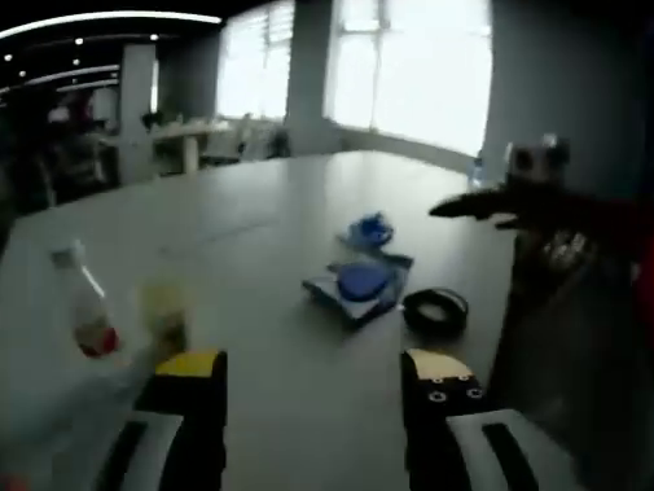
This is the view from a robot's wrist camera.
Given the crumpled blue bag at (369,229) and the blue packet at (359,284), return the one farther from the camera. -> crumpled blue bag
In this photo, does the white table at (301,452) lie less than 0.086 m from the point the shot was taken from? (yes/no) -> no
What's the depth of the paper cup at (165,310) in this frame? [metres] A rough figure will do. Leave out the unit. -> 0.25
Please report the distance between the lens and the red label at (100,343). [metres] A rough figure will do. Leave out the unit. -> 0.18
Guess how far pixel (117,333) is from the lens. [metres] A rough figure will do. Leave out the unit. -> 0.20
